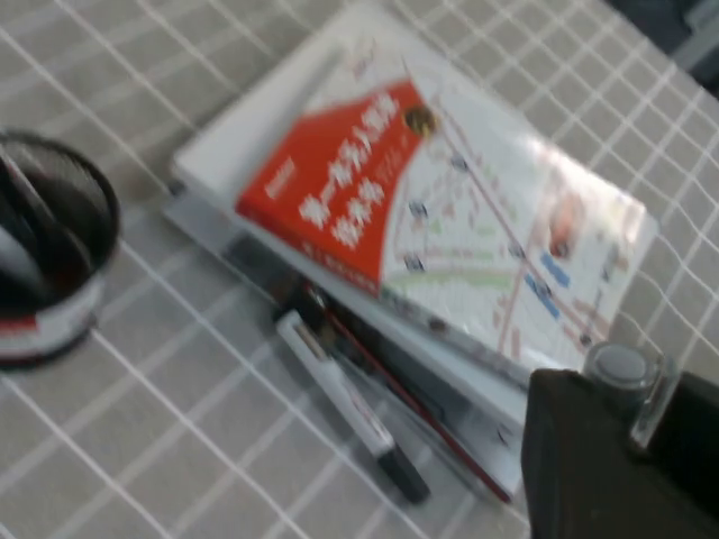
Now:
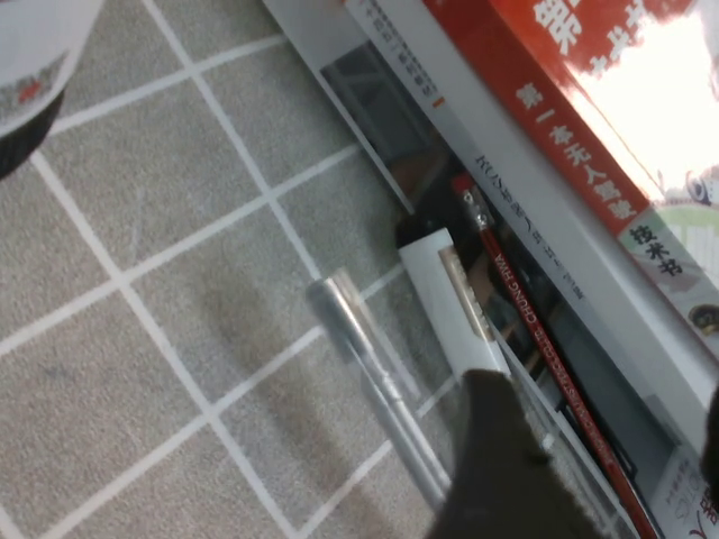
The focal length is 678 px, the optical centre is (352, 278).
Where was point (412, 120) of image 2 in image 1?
[274, 260]
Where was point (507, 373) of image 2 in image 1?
[342, 376]
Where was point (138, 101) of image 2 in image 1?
[132, 297]
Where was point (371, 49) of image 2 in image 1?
[244, 232]
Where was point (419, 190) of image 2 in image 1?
[284, 296]
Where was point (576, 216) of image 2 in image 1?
[354, 290]
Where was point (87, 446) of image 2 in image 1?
[137, 447]
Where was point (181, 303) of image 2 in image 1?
[167, 380]
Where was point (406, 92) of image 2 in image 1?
[268, 247]
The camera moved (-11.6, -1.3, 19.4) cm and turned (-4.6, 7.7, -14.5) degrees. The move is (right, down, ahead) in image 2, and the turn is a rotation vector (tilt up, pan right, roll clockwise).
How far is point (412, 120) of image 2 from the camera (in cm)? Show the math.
In image 1: (274, 260)
Lens distortion: small
Without the rotation = (274, 260) rotated by (4.6, -7.7, 14.5) degrees = (194, 173)
Shift in x = 194 − 412 = -218 px
Pixels from centre = 194 − 352 = -158 px
Depth = (focal length × move right − pixels from centre × move ahead) / shift = (678 × (-11.6) − (-158) × 19.4) / (-218) = (-7864.8 − (-3065.2)) / (-218) = -4799.6 / (-218) = 22.0 cm
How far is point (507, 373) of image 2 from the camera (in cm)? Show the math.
In image 1: (342, 376)
Lens distortion: small
Without the rotation = (342, 376) rotated by (4.6, -7.7, 14.5) degrees = (234, 305)
Shift in x = 234 − 507 = -273 px
Pixels from centre = 234 − 352 = -118 px
Depth = (focal length × move right − pixels from centre × move ahead) / shift = (678 × (-11.6) − (-118) × 19.4) / (-273) = (-7864.8 − (-2289.2)) / (-273) = -5575.6 / (-273) = 20.4 cm
